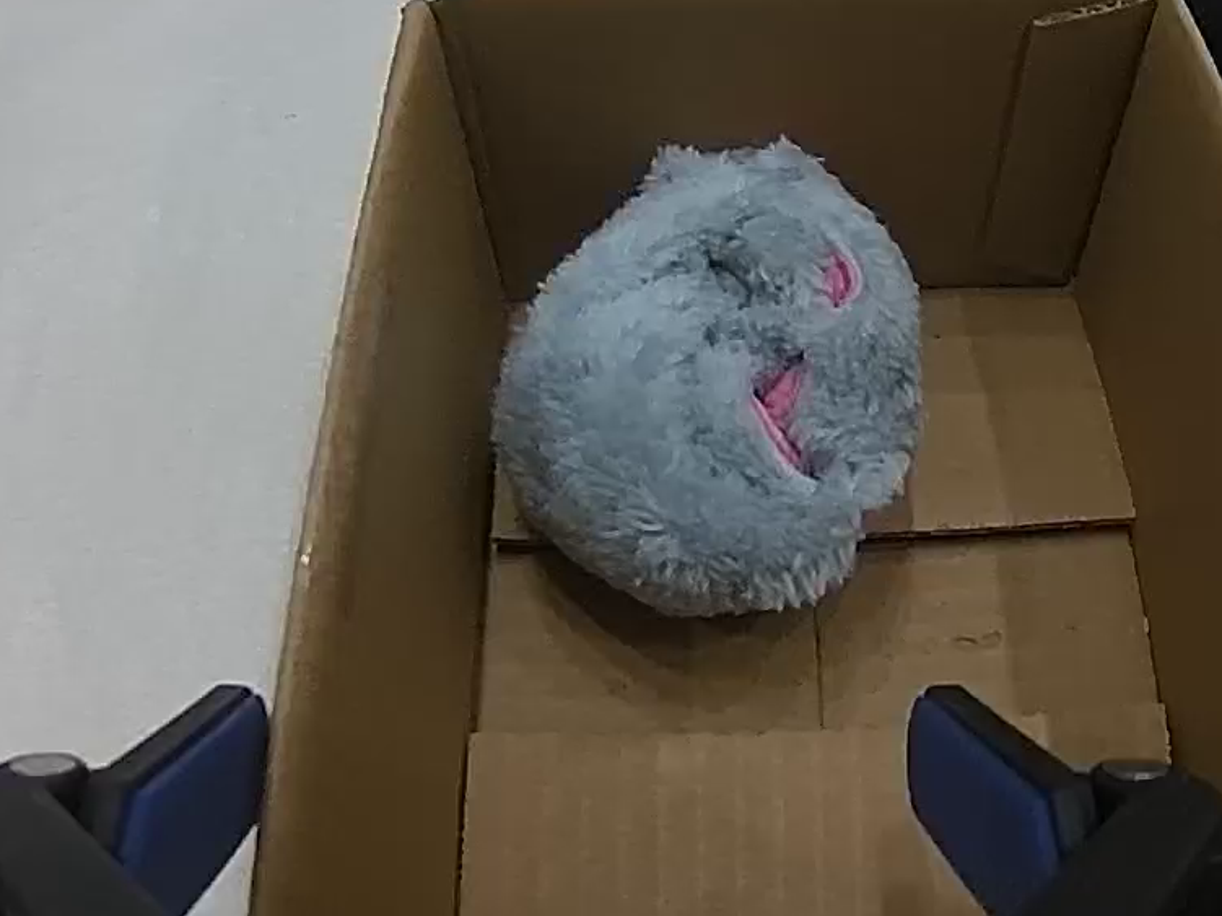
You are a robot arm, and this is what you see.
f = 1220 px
Express, in the camera's frame, the shift needed to bring the open cardboard box at column 1173, row 342 to the location of the fluffy grey-blue plush at column 710, row 412: left/right, up/down, forward/back. (in m) Count right and up and forward as positive.

[-0.096, -0.014, -0.016]

Is the fluffy grey-blue plush over 0.16m across? Answer yes or no.

no

